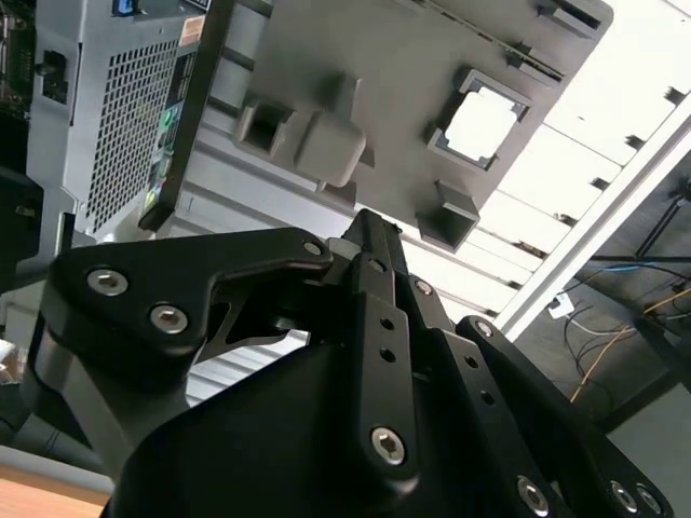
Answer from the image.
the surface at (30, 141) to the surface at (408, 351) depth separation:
10 cm
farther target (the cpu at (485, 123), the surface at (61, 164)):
the cpu at (485, 123)
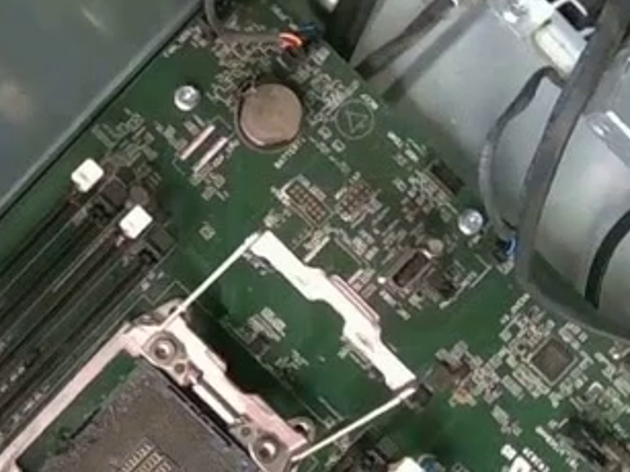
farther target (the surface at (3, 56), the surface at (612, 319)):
the surface at (612, 319)
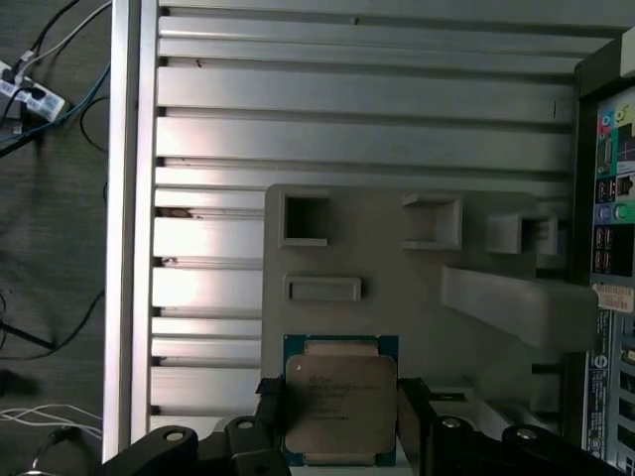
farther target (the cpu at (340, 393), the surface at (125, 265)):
the surface at (125, 265)
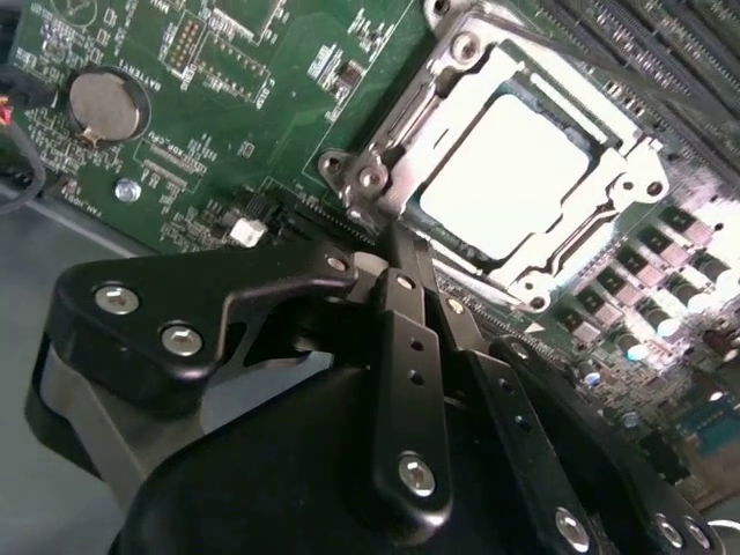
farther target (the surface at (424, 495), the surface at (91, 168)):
the surface at (91, 168)
